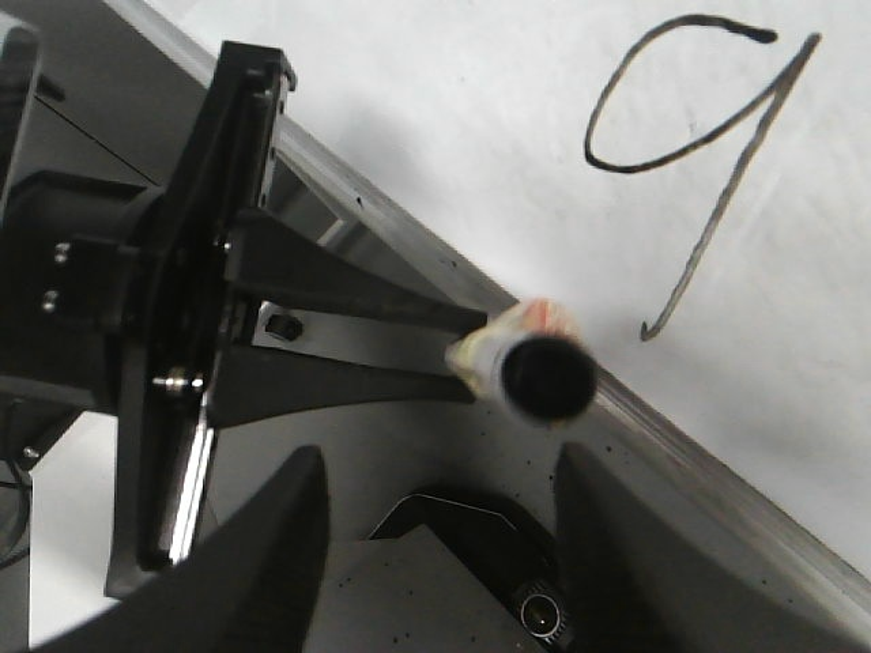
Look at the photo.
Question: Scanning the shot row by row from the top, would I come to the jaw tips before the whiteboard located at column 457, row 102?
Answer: No.

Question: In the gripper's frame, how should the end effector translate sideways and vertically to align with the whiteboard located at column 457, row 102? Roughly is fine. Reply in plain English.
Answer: The sideways and vertical offset from the gripper's axis to the whiteboard located at column 457, row 102 is 0.01 m right and 0.06 m up.

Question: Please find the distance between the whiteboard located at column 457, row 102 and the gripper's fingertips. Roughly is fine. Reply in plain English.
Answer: The fingertips are 0.18 m from the whiteboard located at column 457, row 102.

